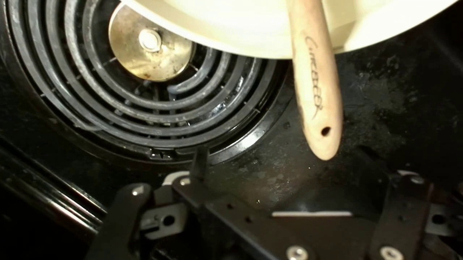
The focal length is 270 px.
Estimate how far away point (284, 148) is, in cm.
25.0
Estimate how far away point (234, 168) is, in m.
0.256
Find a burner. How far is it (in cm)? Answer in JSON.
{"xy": [216, 107], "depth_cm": 21.7}
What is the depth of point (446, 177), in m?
0.273
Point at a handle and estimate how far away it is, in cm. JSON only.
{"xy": [314, 62], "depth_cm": 12.7}
